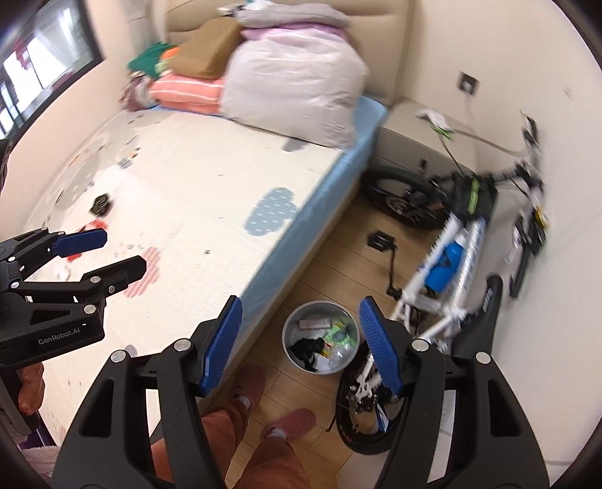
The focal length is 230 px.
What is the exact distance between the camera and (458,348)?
13.09 inches

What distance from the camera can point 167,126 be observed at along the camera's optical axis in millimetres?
853

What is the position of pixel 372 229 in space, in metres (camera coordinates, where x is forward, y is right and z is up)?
(1.111, 0.356, 0.061)

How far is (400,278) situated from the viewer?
0.985 metres

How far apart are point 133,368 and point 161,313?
0.491m

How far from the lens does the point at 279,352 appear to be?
0.864 m

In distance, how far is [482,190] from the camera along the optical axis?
47.5 cm

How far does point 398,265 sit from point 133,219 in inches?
43.06

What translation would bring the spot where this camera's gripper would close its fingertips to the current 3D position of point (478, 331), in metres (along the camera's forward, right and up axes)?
(0.205, 0.354, -0.142)

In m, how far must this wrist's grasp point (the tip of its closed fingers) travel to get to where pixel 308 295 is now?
0.868

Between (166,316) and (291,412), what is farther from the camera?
(291,412)

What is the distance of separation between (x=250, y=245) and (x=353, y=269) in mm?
616

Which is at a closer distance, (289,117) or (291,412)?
(289,117)

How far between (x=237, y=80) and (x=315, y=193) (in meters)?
0.491

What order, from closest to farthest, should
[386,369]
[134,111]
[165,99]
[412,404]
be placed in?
[412,404] < [386,369] < [165,99] < [134,111]

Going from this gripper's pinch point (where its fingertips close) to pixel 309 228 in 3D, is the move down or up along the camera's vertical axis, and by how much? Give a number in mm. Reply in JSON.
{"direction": "up", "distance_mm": 76}

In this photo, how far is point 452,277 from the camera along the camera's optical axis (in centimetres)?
54.5

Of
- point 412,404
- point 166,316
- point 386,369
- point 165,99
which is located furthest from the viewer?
point 165,99

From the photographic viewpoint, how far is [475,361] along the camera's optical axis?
61 mm

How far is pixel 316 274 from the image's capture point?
1.019 m

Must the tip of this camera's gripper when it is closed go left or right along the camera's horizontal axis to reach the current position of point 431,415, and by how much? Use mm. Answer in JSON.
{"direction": "right", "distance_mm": 37}

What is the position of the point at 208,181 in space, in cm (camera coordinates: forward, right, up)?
(64.9, -27.9, 18.3)

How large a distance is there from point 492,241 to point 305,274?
2.567ft

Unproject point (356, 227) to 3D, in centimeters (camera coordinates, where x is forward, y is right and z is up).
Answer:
(112.3, 27.7, 7.4)

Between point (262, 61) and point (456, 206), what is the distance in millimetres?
723

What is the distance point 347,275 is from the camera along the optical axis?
3.305 feet

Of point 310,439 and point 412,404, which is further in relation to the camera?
point 310,439
